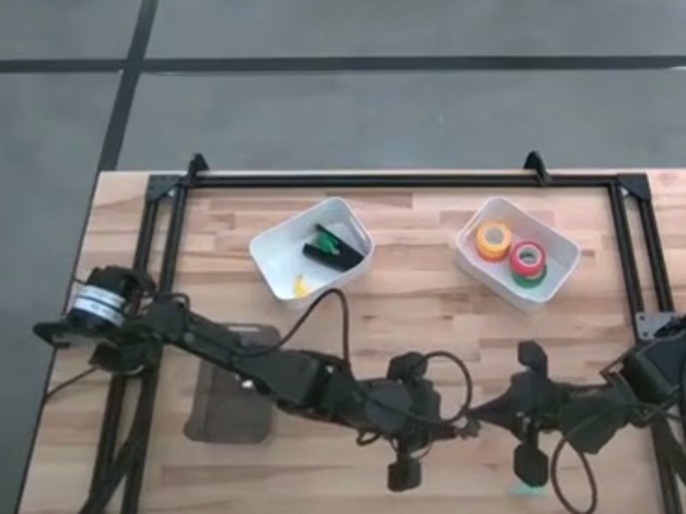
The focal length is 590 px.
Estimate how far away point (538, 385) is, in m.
0.75
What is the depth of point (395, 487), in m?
0.74
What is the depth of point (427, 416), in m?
0.72
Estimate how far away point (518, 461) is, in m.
0.74
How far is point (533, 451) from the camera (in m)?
0.75
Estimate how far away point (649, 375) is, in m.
0.70
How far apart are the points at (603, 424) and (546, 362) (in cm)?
18.8
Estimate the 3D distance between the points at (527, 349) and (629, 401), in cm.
15.9
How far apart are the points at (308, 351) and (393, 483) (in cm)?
19.7
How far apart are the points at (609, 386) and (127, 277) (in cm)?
59.0
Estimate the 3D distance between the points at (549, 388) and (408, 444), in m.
0.20
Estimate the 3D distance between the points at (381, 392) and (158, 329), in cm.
26.0
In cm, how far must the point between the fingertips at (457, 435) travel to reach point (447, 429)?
1.9
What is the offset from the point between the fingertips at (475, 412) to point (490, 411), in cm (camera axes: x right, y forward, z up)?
1.9, -1.0, 0.5
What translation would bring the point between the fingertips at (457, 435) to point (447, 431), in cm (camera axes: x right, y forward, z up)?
-1.5, -1.7, 1.0
